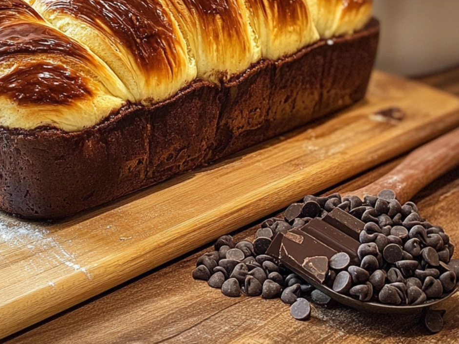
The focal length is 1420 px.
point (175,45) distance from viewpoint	720 mm.
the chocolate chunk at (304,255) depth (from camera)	647 mm.
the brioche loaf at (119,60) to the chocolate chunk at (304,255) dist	132 mm.
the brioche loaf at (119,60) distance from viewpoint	699 mm.
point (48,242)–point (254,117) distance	153 mm.
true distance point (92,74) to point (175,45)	53 mm.
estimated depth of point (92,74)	690 mm.
